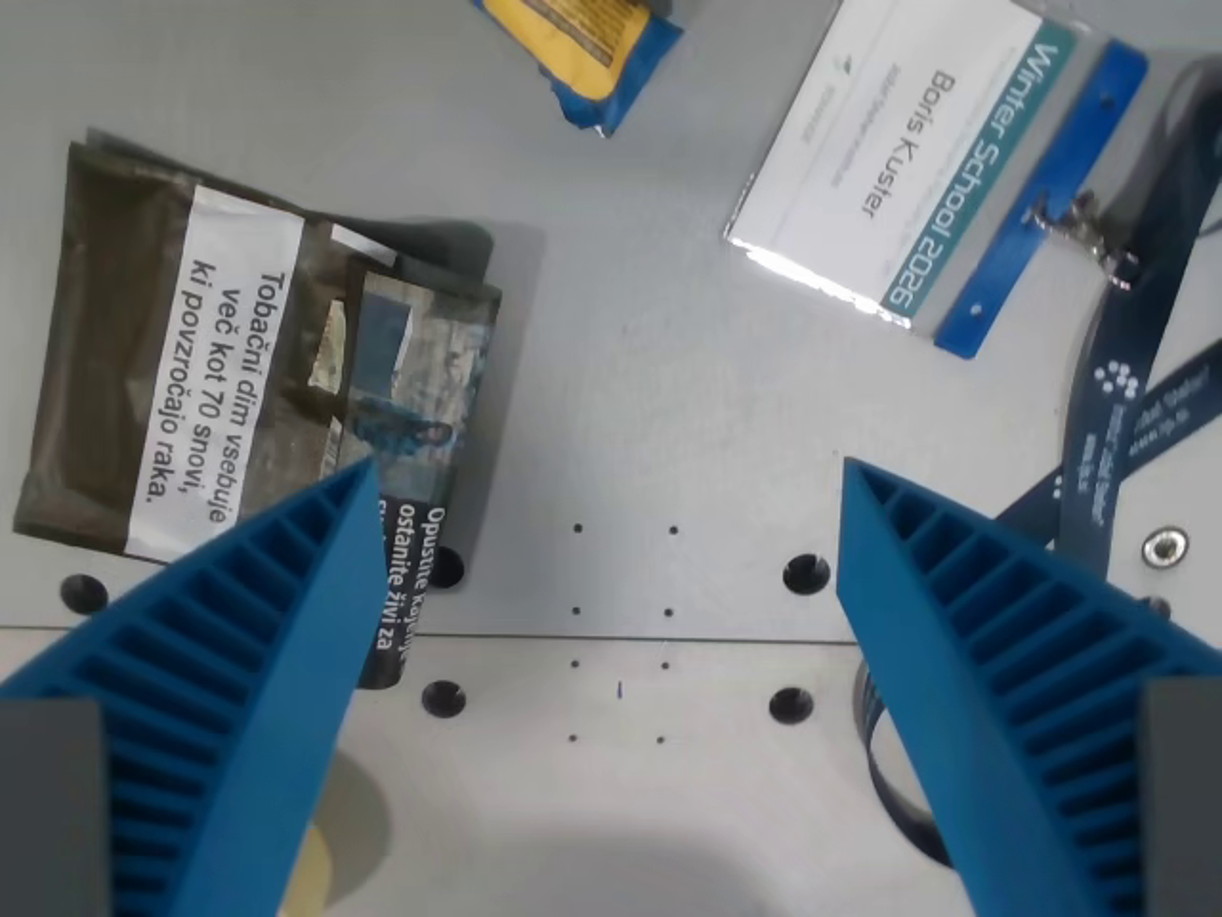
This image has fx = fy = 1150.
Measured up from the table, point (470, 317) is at twenty-eight millimetres.
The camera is three hundred eighty-seven millimetres above the table.
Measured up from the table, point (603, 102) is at twenty-eight millimetres.
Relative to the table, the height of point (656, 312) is zero millimetres.
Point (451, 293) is twenty-four millimetres above the table.
